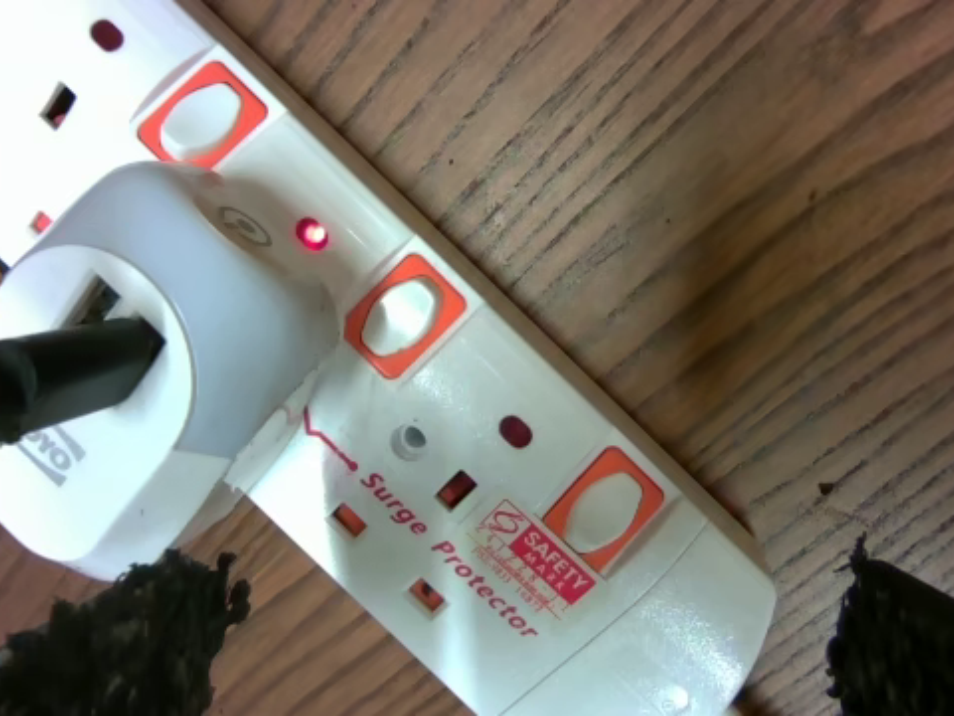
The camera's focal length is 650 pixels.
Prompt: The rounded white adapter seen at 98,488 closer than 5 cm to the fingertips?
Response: Nope.

